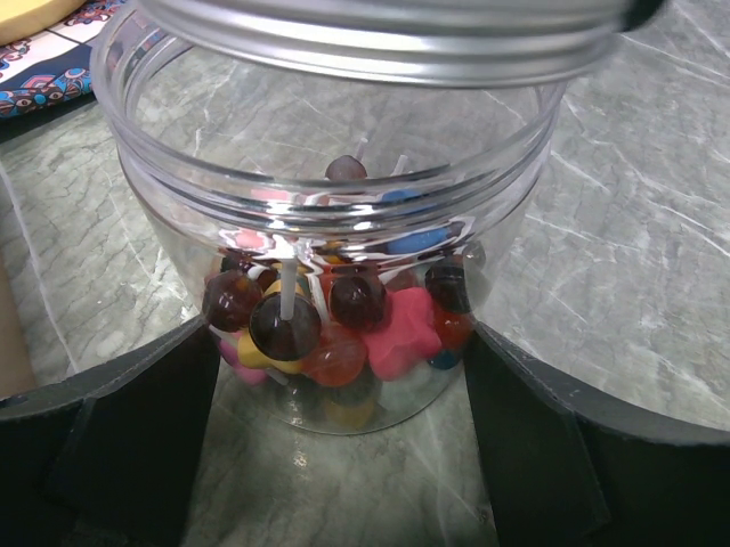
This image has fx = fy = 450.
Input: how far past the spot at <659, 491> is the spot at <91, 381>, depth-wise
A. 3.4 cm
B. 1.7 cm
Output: A.
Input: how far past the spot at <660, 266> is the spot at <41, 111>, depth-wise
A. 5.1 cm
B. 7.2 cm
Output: A.
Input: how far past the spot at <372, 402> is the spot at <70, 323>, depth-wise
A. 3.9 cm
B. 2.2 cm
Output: A.
